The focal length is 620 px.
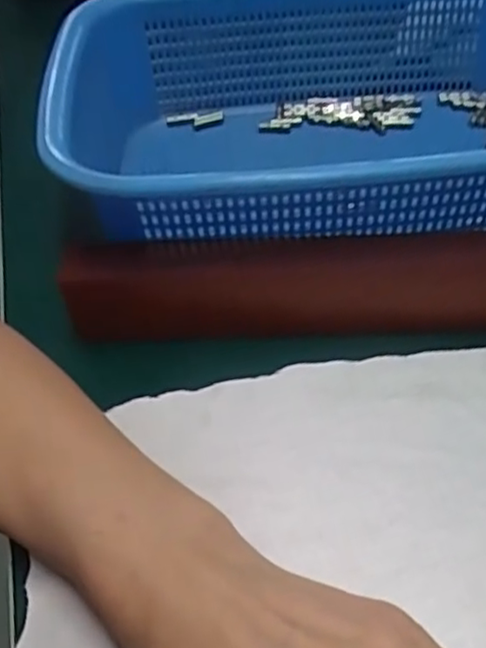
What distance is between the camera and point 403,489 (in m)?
0.238

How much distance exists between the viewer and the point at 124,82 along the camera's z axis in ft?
1.389

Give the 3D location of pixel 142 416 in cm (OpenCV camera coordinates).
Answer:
(-4.4, 4.3, 28.0)

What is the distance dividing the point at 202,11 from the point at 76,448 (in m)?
0.296

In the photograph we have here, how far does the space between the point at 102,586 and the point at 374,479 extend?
0.377ft

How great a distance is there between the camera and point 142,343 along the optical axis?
312mm

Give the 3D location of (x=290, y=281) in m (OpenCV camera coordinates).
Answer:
(0.022, -0.017, 0.289)

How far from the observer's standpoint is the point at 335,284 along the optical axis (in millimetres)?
287

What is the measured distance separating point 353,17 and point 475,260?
0.208 m

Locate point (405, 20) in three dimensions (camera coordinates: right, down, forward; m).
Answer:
(0.103, -0.182, 0.424)

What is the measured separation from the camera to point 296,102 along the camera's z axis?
1.478ft

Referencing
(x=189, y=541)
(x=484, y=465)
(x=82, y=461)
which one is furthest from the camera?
(x=484, y=465)

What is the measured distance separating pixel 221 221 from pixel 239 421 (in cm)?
9.0

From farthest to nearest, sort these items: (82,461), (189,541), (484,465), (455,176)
1. (455,176)
2. (484,465)
3. (82,461)
4. (189,541)

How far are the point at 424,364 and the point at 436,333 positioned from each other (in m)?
0.019

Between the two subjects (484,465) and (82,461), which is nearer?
(82,461)

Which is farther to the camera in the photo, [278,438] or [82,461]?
[278,438]

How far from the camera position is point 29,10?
24.49 inches

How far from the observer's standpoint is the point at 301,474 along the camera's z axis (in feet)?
0.818

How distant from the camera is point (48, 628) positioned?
21.0cm

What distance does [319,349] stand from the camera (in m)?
0.297

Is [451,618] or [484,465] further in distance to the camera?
[484,465]

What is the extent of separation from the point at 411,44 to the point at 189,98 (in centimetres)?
14.6
